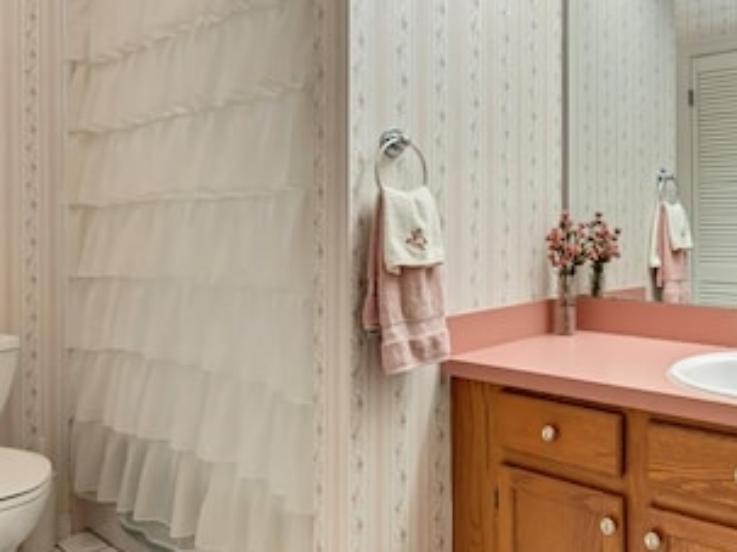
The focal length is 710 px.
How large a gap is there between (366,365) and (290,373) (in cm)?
26

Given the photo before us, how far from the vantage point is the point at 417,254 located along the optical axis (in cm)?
163

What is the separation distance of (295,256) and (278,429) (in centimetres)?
45

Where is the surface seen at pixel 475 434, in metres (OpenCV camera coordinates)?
(0.28, 0.40, 1.83)

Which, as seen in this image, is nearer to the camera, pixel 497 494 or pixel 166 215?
pixel 497 494

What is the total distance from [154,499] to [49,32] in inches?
68.1

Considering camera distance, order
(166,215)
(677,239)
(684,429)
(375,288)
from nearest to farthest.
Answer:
(684,429) → (375,288) → (677,239) → (166,215)

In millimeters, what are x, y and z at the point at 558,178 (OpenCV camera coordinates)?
(597, -304, 2141)

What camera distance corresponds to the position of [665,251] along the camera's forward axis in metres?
1.94

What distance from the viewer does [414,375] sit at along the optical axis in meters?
1.81

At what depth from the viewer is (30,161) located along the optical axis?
285 cm

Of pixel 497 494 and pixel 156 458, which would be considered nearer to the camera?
pixel 497 494

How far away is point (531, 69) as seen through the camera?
203 centimetres

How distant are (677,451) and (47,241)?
2.39 meters

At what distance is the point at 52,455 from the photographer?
9.73ft

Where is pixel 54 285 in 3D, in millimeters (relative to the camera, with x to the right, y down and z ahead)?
(-1126, 17, 2933)

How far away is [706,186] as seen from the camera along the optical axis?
186cm

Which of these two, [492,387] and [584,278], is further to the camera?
[584,278]

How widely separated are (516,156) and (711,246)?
609 mm

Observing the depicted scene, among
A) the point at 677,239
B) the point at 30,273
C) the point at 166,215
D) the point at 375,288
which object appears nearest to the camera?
the point at 375,288

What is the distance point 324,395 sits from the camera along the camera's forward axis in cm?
174

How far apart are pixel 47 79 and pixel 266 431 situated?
1711 mm

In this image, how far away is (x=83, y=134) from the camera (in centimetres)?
278
